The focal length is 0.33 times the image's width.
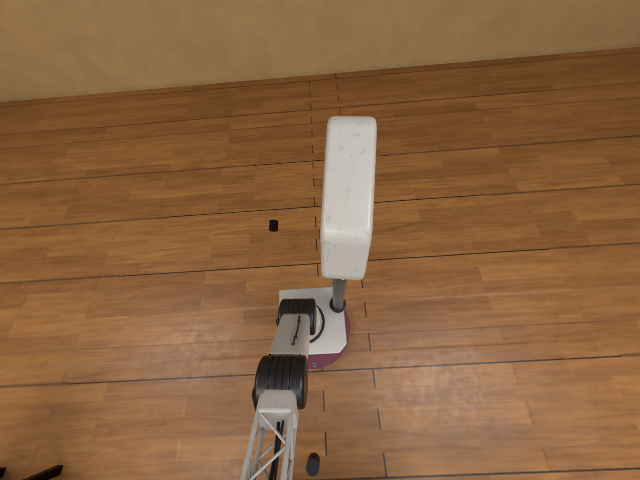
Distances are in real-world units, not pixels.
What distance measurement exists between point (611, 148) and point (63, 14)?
6047 mm

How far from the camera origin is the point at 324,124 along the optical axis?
2828 millimetres

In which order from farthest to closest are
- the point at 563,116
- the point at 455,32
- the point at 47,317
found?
the point at 455,32 → the point at 563,116 → the point at 47,317

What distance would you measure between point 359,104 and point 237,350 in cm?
302.1

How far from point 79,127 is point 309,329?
13.684 ft

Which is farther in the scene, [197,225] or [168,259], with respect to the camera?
[197,225]

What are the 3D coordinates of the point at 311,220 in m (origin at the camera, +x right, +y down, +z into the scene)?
(-0.083, -0.189, 2.276)

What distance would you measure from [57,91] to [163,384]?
4.33 m

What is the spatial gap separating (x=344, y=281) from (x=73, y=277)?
275.1 cm

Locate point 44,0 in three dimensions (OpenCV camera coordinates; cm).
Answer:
(-289.2, -251.4, 246.0)

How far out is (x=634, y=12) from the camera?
2.79 meters

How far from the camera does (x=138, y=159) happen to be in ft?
9.02

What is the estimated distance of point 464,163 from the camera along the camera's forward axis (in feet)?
8.09

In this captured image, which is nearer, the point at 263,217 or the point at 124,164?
the point at 263,217

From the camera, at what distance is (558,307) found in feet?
6.00

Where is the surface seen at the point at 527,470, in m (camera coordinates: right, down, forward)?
(1.281, 1.422, 1.446)

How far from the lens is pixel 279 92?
3.13m

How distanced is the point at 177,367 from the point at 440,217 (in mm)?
2562

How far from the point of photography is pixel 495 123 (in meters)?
2.68

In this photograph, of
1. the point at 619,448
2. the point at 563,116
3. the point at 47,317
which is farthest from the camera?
the point at 563,116

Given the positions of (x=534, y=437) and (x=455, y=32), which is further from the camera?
(x=455, y=32)

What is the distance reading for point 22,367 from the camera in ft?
6.08

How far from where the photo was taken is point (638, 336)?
171.6 cm
